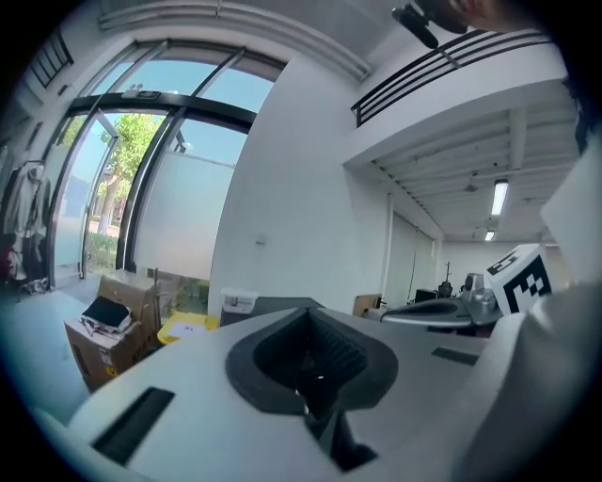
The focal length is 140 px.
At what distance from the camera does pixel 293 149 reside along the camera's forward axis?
135.6cm

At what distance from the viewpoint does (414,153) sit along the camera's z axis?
1423 millimetres

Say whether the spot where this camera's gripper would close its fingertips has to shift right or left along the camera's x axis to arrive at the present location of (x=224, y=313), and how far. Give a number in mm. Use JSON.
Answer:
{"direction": "left", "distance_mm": 356}

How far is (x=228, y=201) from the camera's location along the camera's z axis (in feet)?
3.541

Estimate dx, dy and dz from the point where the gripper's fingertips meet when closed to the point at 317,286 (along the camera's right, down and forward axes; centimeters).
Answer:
(13.5, 46.1, 136.7)

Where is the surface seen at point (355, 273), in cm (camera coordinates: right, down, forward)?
(66.2, 45.0, 175.8)

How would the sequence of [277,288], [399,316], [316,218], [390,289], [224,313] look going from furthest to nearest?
[390,289] → [316,218] → [277,288] → [224,313] → [399,316]

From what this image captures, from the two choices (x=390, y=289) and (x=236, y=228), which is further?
(x=390, y=289)

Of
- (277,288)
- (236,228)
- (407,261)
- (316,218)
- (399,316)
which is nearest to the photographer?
(399,316)

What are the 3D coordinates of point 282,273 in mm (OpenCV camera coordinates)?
(-202, 325, 1301)

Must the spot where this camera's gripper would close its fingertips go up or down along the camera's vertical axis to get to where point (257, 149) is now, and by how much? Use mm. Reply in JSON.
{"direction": "up", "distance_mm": 910}

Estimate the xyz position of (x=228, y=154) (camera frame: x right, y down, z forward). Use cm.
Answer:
(-87.6, -97.1, 137.9)

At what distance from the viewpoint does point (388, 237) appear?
213.4 centimetres

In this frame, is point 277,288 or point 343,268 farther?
point 343,268

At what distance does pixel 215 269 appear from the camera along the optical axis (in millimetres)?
1026

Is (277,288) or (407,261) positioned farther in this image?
(407,261)

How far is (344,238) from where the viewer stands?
1.673m

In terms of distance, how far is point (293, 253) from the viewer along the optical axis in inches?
53.36

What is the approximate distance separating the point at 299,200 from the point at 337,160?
0.801m

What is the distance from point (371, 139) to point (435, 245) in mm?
4740

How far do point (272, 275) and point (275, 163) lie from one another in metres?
1.069

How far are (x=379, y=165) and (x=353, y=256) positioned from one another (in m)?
1.473

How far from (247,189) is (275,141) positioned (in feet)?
1.976

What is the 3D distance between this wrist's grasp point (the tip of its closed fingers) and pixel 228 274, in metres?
1.180

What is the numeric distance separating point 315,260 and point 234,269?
0.794m

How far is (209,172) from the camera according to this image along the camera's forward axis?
1.261 m

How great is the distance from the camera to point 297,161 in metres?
1.382
